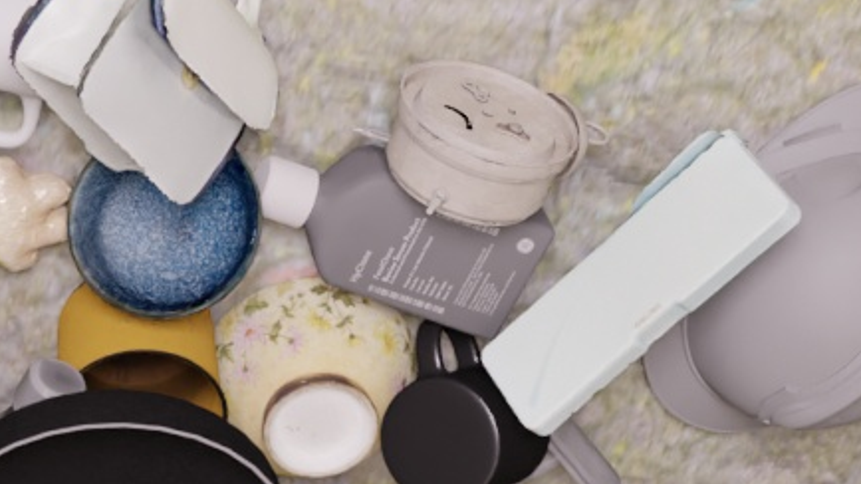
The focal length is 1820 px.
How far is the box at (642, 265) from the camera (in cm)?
106.9
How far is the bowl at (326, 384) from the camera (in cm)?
113.3
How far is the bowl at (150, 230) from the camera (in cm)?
105.7
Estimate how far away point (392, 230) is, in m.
1.061
